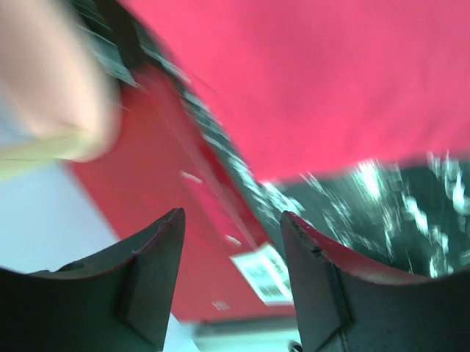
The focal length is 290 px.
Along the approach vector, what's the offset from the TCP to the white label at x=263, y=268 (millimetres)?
51 mm.
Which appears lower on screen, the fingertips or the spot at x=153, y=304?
The spot at x=153, y=304.
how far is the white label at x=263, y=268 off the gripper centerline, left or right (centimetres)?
Right by 3.2 cm.
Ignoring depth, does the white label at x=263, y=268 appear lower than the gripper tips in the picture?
Yes.
